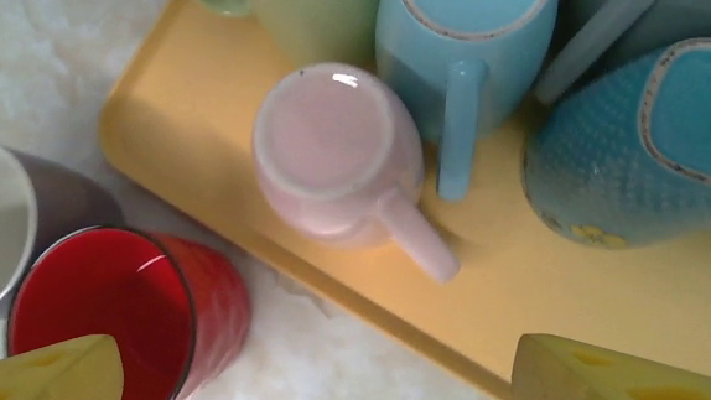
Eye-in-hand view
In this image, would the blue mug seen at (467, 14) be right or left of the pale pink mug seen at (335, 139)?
right
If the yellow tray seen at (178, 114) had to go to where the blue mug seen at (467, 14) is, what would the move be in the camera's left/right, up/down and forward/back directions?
right 14.1 cm, up 2.1 cm, back 12.7 cm
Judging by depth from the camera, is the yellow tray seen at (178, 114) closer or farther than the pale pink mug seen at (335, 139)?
farther
